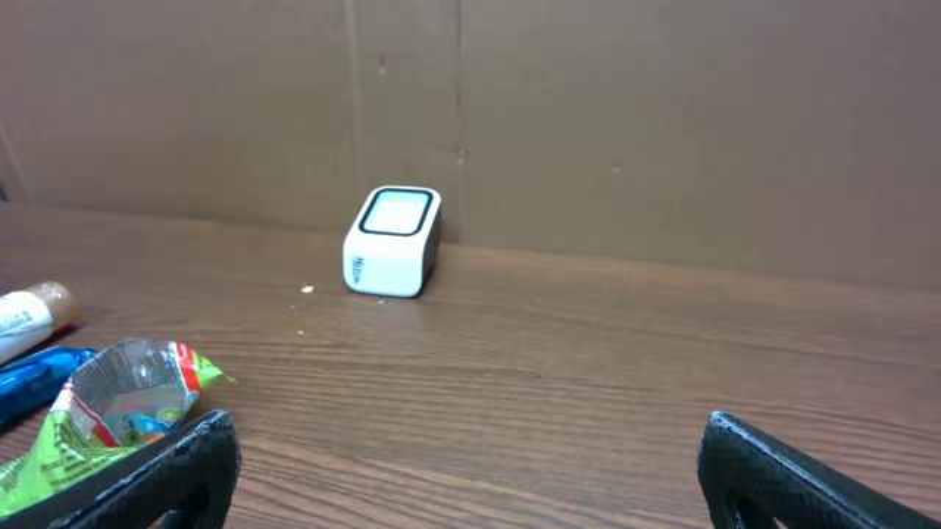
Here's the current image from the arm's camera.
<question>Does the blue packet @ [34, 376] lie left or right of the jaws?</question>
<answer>left</answer>
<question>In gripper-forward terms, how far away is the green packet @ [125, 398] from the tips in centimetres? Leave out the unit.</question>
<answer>16.9</answer>
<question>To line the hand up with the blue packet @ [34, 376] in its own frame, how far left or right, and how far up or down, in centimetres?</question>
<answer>32.2 left / 15.2 down</answer>
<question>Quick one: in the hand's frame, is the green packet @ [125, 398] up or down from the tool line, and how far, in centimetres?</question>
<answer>13.7 down</answer>
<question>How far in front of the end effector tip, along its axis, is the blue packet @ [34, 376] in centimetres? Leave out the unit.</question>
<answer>21.0</answer>
